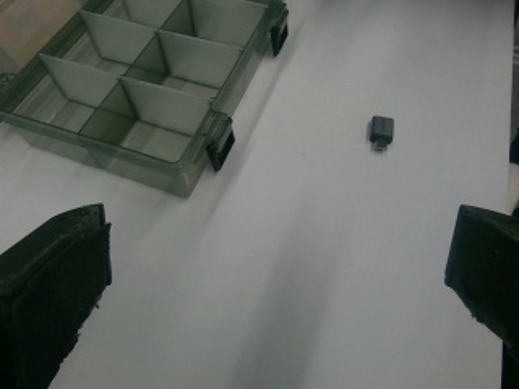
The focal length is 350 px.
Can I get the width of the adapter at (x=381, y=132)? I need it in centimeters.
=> 1.7 centimetres
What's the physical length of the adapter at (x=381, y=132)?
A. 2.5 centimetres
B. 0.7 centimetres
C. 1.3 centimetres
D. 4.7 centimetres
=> A. 2.5 centimetres
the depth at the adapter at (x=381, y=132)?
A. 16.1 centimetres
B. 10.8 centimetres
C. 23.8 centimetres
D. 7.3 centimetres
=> C. 23.8 centimetres
